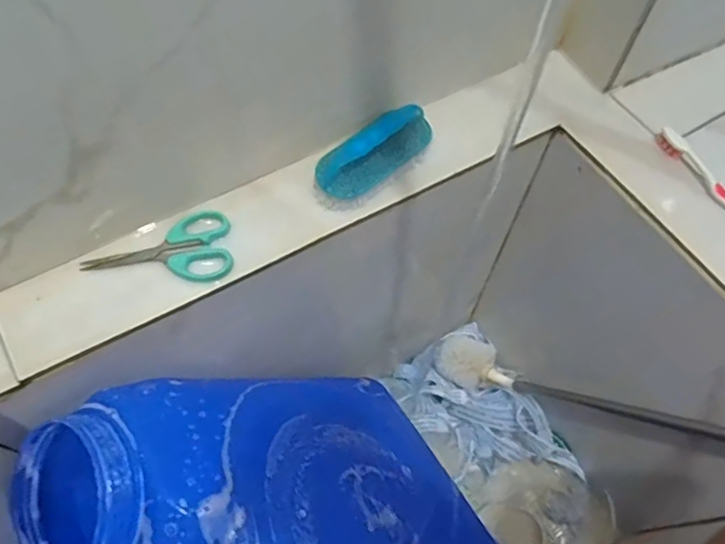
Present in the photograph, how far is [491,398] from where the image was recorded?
2.677 ft

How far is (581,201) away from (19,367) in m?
0.53

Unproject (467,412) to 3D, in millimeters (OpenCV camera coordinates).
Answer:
(149, 200, 818)

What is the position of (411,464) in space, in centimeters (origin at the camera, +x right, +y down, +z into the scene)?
(5.1, 20.3, 60.4)

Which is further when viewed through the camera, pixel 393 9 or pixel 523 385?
pixel 523 385

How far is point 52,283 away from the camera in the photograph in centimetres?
47.3

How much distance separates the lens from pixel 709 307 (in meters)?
0.51

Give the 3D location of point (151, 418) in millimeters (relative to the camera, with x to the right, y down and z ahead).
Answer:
(-159, 110, 431)

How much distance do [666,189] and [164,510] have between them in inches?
19.84

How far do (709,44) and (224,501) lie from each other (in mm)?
688

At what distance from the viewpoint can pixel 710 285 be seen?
1.656 ft

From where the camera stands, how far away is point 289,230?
517 millimetres

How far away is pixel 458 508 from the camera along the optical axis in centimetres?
61.2

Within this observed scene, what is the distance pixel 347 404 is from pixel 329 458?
0.362 feet

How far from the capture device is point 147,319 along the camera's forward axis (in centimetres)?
47.7

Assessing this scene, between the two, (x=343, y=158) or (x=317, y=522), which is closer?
(x=317, y=522)

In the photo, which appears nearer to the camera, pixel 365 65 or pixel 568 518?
pixel 365 65

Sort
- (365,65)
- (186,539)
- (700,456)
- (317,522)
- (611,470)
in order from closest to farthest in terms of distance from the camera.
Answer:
(186,539) < (317,522) < (365,65) < (700,456) < (611,470)

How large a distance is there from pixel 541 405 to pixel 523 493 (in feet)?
0.41

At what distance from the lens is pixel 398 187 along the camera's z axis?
530 mm

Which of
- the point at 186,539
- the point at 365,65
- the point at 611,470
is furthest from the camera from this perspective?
the point at 611,470

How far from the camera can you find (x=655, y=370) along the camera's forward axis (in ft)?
1.94

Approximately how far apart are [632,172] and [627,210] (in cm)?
3.5
